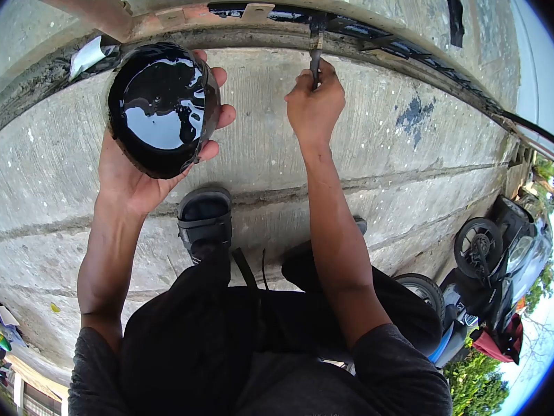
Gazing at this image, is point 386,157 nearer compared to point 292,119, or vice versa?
point 292,119

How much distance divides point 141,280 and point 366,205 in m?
0.71

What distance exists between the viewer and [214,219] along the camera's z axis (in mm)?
407

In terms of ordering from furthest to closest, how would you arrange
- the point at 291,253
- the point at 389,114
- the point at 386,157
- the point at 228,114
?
the point at 291,253 > the point at 386,157 > the point at 389,114 > the point at 228,114

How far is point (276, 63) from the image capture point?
301 mm

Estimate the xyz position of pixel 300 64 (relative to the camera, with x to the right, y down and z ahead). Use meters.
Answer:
(0.045, -0.251, 0.312)

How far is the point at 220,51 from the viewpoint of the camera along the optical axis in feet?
0.86

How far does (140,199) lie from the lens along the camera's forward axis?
15.8 centimetres

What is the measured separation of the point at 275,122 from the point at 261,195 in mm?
167

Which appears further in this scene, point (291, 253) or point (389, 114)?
point (291, 253)

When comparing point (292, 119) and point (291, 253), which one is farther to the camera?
point (291, 253)

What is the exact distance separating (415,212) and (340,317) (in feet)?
2.26

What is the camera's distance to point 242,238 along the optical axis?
527 mm

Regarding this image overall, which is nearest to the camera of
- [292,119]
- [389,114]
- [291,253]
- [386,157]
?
[292,119]

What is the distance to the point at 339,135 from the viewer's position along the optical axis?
429 mm

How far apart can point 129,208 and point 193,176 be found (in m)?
0.24

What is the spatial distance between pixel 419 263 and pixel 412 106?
1084mm

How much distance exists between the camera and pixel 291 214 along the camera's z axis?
0.53 m

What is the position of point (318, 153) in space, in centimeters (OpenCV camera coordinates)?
(5.1, -6.6, 25.3)

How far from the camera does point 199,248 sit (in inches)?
15.06

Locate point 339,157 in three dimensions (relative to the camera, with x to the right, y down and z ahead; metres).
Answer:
(0.144, -0.114, 0.464)

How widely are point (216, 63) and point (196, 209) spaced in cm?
27.0

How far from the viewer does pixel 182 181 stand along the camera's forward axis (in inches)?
15.25
